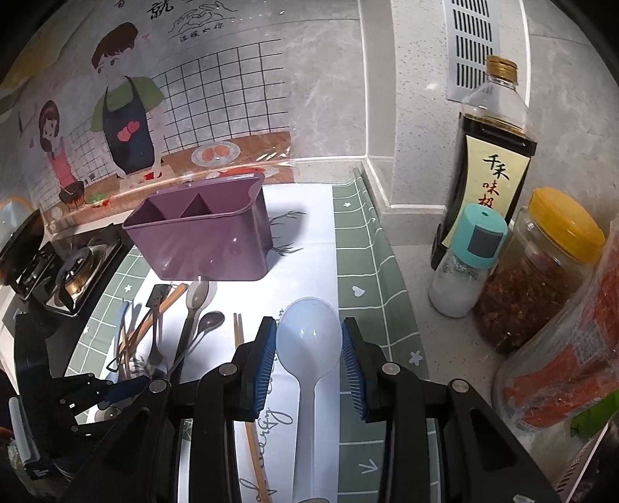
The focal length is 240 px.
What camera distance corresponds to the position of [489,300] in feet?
0.660

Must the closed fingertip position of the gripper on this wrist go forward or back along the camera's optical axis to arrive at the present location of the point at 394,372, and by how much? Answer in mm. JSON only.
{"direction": "back", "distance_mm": 56}

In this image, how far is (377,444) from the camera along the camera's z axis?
0.485ft

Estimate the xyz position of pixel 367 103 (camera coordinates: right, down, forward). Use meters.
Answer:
(0.110, -0.295, 0.360)

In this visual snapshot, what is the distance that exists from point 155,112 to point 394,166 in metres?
0.499

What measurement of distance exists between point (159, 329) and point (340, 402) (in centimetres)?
22.9

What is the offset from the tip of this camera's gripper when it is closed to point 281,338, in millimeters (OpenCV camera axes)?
(-15, 3, -11)

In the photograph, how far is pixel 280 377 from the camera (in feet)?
0.669

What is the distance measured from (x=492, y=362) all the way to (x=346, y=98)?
462 millimetres

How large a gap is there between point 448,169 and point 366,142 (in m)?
0.215

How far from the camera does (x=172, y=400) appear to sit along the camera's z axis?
62mm

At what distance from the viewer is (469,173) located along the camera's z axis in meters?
0.182

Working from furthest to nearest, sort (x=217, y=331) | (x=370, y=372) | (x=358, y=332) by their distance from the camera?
(x=217, y=331) → (x=358, y=332) → (x=370, y=372)

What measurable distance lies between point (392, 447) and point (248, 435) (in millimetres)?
173

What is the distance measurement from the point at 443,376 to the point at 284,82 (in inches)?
19.63

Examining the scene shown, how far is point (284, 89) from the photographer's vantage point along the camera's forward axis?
35.2 centimetres

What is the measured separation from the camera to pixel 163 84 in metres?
0.319

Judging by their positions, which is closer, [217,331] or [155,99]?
[217,331]

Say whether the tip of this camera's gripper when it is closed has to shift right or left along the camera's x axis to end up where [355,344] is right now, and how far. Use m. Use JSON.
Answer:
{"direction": "right", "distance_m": 0.018}

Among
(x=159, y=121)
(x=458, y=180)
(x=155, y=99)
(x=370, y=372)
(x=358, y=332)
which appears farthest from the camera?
(x=159, y=121)

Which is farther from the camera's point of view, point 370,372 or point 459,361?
point 459,361

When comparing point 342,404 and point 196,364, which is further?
point 196,364

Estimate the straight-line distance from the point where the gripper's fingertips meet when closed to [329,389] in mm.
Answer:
100

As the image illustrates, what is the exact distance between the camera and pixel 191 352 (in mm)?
225

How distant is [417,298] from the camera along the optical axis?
25.6 cm

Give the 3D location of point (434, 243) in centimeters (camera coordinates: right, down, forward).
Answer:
(17.9, -2.9, 30.5)

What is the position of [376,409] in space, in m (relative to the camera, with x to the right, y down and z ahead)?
(0.022, 0.047, 0.064)
